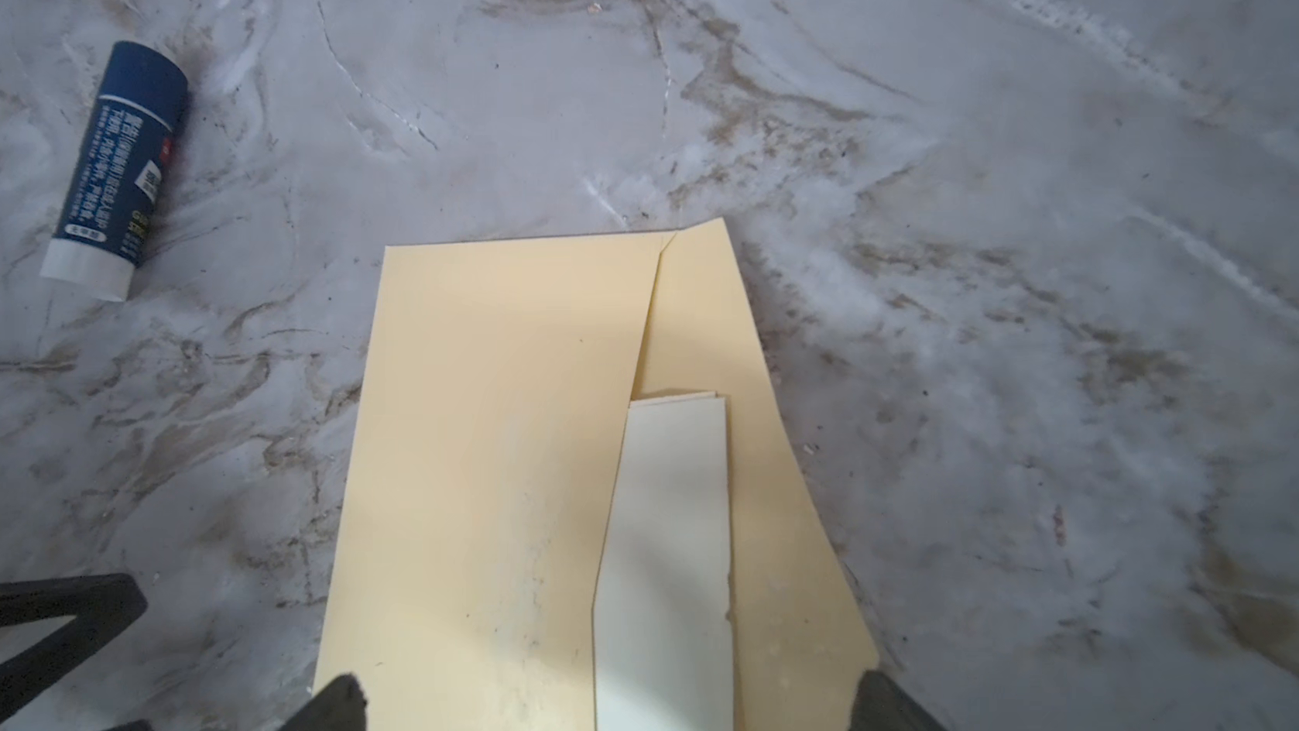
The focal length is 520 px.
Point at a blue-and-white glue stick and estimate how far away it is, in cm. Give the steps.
Location: (91, 258)
Edges: (82, 288), (158, 52)
Size in pixels = sqrt((158 - 82)^2 + (288 - 52)^2) = 248 px
Physical size ≈ 9.8 cm
Distance = focal length * physical size / size in pixels = 520 * 9.8 / 248 = 20.5 cm
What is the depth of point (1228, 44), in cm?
14.6
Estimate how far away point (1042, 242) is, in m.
0.147
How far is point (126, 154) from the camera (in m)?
0.211
